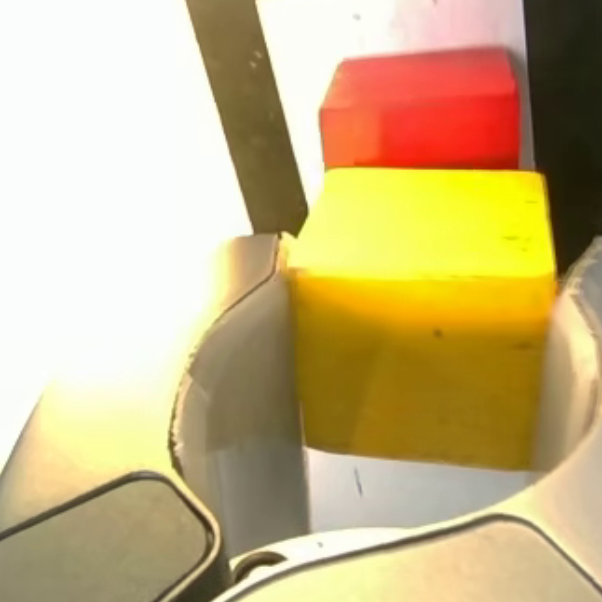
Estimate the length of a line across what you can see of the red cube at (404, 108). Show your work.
Real span: about 4.0 cm
Endpoints: (321, 108), (522, 108)
Span in pixels = 522 - 321 = 201 px
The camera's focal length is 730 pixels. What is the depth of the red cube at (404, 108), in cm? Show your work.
Distance = focal length * real span / span in pixels = 730 * 4.0 / 201 = 14.5 cm
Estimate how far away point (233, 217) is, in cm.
21.0
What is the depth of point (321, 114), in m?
0.151
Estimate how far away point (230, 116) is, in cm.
19.4
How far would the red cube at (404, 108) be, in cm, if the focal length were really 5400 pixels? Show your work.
Distance = focal length * real span / span in pixels = 5400 * 4.0 / 201 = 107.5 cm
